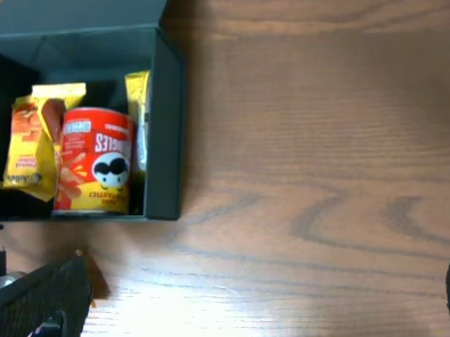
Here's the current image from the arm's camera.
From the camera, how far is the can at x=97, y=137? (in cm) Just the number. 35.0
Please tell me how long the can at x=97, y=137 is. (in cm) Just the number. 10.0
